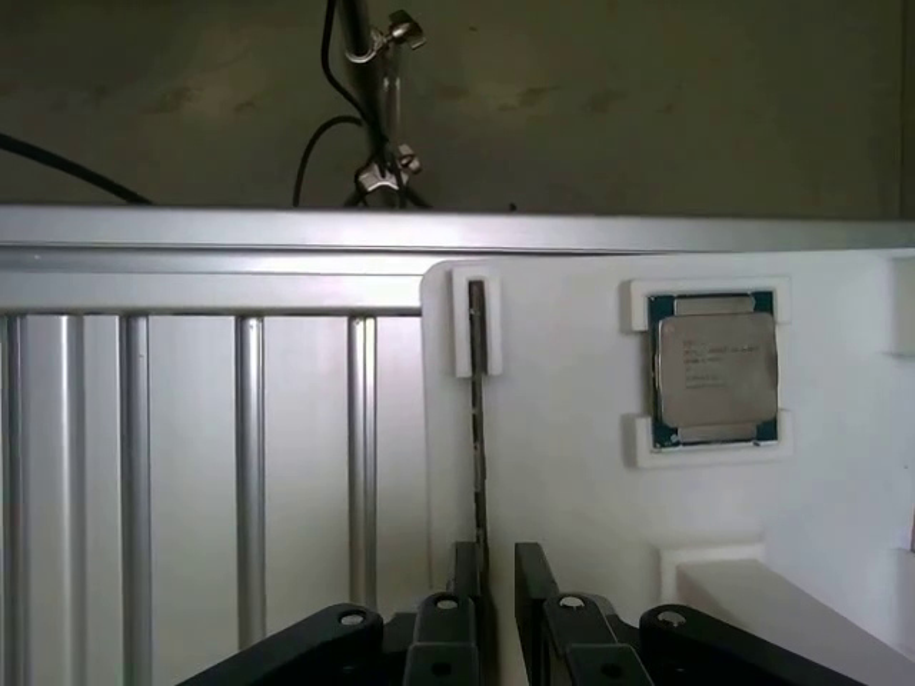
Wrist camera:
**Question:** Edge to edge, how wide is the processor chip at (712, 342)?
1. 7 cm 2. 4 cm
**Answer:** 2

